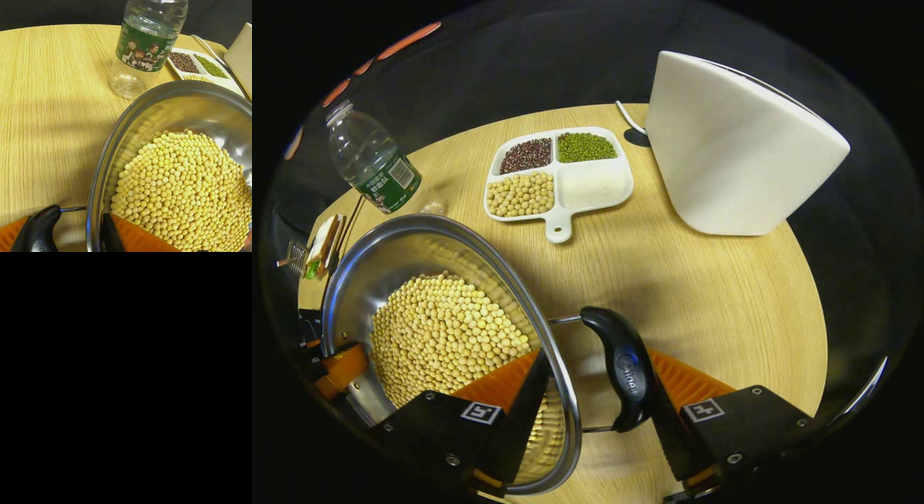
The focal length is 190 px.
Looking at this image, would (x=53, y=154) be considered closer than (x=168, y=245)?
No

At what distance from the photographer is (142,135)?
0.616ft

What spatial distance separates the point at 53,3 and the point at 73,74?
222 millimetres

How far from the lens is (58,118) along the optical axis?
212 mm

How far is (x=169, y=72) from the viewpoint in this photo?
0.33 meters

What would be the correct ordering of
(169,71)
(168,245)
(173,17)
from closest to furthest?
(168,245) → (173,17) → (169,71)

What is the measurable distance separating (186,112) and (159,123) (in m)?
0.04

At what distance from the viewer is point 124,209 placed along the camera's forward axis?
15.8cm

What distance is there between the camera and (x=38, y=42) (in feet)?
0.94

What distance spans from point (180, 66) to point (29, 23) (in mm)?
339

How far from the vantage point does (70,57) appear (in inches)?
11.14

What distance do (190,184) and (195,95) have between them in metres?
0.10

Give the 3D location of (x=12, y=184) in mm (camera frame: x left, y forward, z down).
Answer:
(110, 153, 68)

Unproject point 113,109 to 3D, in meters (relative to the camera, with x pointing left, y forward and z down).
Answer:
(0.016, 0.245, -0.024)

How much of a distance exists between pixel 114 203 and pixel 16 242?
96mm

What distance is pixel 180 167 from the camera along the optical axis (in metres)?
0.20

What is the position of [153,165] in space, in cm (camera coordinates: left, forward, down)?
(-3.1, 19.2, 4.5)

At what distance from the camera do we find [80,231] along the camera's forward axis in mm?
151

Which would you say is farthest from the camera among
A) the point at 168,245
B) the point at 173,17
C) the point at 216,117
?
the point at 216,117

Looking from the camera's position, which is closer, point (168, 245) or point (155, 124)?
point (168, 245)

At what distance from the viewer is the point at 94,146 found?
20.8cm

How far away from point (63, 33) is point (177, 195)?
37.0 cm

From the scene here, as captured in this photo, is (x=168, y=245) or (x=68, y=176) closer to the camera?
(x=168, y=245)
